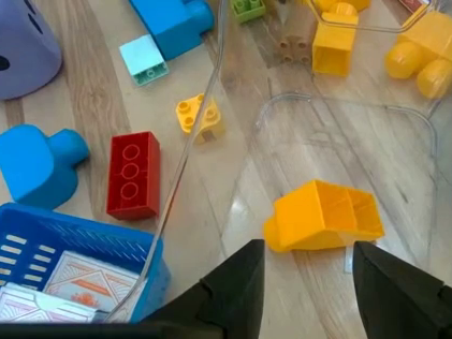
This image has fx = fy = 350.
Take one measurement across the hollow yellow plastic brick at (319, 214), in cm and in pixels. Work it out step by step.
Physical span ≈ 7.5 cm
Edge pixels: (265, 222), (376, 206)
Span in pixels = sqrt((376 - 265)^2 + (222 - 206)^2) = 112 px
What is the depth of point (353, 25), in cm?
28.8
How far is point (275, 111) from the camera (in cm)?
30.0
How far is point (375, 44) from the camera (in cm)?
32.0
